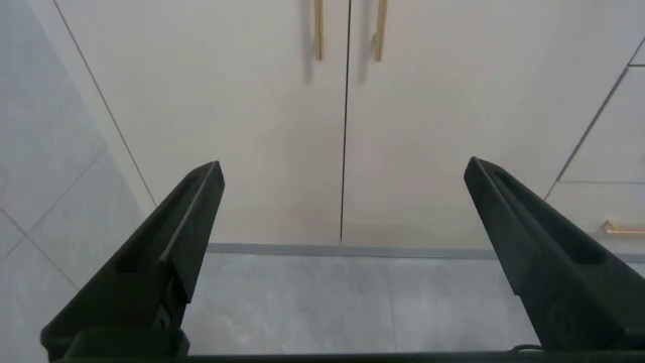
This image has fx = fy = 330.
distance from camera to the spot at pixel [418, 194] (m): 0.655
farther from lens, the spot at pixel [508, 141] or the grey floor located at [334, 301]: grey floor located at [334, 301]
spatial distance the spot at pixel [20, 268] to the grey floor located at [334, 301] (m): 0.590
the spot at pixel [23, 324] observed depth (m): 0.451
